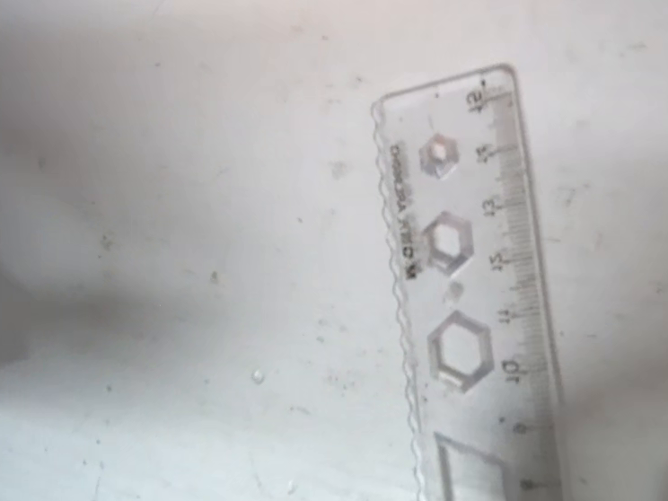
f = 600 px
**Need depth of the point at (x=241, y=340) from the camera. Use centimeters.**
14.8 cm

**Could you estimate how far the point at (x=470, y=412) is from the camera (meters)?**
0.118 m

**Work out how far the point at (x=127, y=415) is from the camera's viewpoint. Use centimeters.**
16.6 cm

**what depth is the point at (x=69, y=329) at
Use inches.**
7.0 in

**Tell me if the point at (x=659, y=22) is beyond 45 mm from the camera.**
Yes

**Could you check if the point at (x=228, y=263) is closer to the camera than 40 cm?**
Yes

